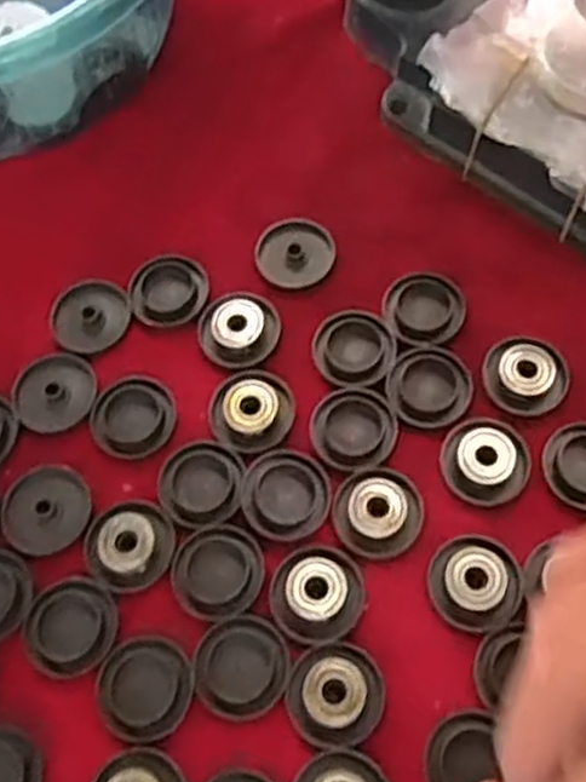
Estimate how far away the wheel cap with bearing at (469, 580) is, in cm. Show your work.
Edges: (475, 538), (475, 635)
Physical size ~ 3.5 cm
Size in the image = 635 - 538 = 97 px
Focal length ~ 920 px
Depth = focal length * physical size / size in the image = 920 * 3.5 / 97 = 33.2 cm
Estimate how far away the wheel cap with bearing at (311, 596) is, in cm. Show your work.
Edges: (315, 547), (315, 645)
Physical size ~ 3.5 cm
Size in the image = 645 - 547 = 98 px
Depth = focal length * physical size / size in the image = 920 * 3.5 / 98 = 32.9 cm
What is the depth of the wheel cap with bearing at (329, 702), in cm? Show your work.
Edges: (335, 645), (335, 747)
Physical size ~ 3.5 cm
Size in the image = 747 - 645 = 102 px
Depth = focal length * physical size / size in the image = 920 * 3.5 / 102 = 31.6 cm
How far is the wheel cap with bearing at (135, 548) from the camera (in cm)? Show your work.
Edges: (130, 502), (130, 593)
Physical size ~ 3.4 cm
Size in the image = 593 - 502 = 91 px
Depth = focal length * physical size / size in the image = 920 * 3.4 / 91 = 34.4 cm
